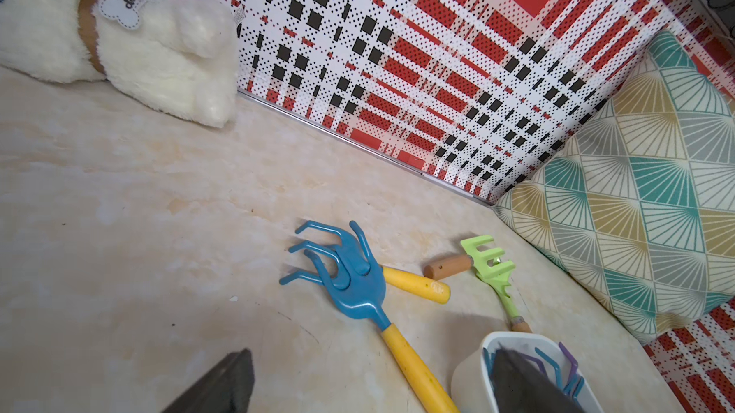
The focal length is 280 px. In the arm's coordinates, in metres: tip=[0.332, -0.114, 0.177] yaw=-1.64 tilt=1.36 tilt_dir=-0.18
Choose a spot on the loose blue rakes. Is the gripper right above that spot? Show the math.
Loose blue rakes: at (357, 284)
Going straight down, the gripper lands: below the picture
Gap right in the picture ≈ 0.060 m
Gap up in the picture ≈ 0.137 m
Picture right, in the arm's axes = (cos(yaw), sin(yaw)) = (cos(-1.64), sin(-1.64)) = (-0.069, -0.998)
Picture up, in the arm's axes = (-sin(yaw), cos(yaw)) = (0.998, -0.069)
Move = gap right · picture right + gap up · picture up = 0.060 · (-0.069, -0.998) + 0.137 · (0.998, -0.069) = (0.133, -0.069) m
New position = tip + move = (0.332, -0.114) + (0.133, -0.069) = (0.465, -0.183) m
Length of the move = √(0.133² + (-0.069)²) = 0.150 m
Lined up (within 0.02 m)? 0.150 ≥ 0.02, so no
